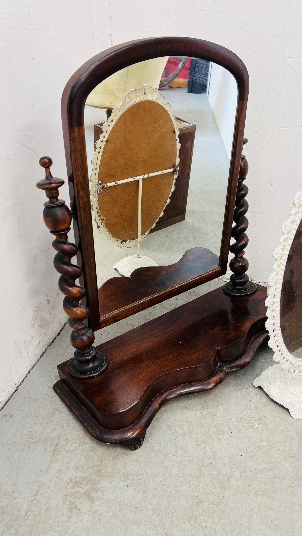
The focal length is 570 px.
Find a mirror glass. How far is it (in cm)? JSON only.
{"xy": [170, 191], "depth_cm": 124.3}
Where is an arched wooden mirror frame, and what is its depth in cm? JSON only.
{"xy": [80, 159], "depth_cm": 101.2}
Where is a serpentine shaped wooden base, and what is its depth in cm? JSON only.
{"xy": [164, 364], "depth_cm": 122.2}
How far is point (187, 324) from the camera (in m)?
1.338
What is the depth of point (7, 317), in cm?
121.7
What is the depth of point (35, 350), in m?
1.352
